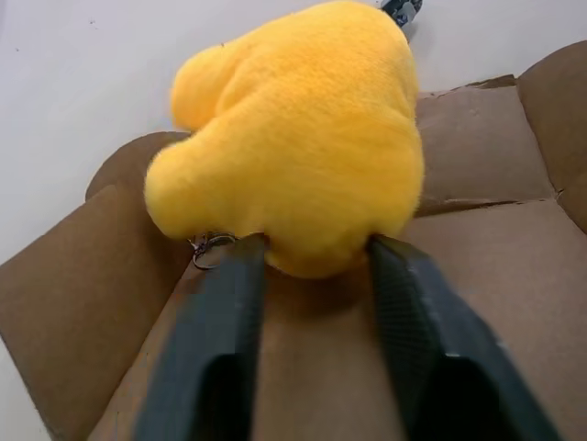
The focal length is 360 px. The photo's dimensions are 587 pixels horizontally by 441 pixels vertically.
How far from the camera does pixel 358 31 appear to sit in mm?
97

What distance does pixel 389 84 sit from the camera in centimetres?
9.6

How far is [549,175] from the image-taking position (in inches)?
4.97

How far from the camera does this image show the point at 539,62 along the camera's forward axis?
143mm

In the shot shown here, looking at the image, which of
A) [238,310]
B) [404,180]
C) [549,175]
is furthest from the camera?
[549,175]

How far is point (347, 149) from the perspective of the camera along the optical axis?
0.089m

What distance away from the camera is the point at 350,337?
9.5 cm

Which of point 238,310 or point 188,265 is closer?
point 238,310

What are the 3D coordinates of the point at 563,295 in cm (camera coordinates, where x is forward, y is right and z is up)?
(9.4, 7.2, -2.0)

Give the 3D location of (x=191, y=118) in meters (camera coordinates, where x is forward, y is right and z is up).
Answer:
(0.119, -0.033, 0.034)

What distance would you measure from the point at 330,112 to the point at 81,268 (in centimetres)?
8.3

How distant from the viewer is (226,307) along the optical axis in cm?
6.3

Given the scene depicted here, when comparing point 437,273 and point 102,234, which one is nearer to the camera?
point 437,273

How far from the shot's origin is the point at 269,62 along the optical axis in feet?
0.309

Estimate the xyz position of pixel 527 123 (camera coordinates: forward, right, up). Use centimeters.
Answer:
(13.8, 9.2, 3.8)

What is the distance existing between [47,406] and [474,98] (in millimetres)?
182

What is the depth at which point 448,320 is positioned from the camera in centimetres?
6.2

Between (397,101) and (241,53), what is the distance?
46 mm

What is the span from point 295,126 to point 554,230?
0.293 feet

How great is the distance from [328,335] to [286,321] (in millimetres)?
13

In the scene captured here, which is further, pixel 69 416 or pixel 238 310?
pixel 69 416

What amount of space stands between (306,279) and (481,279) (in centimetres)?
5.1

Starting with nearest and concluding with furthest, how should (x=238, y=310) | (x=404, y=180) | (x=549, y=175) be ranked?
(x=238, y=310) < (x=404, y=180) < (x=549, y=175)
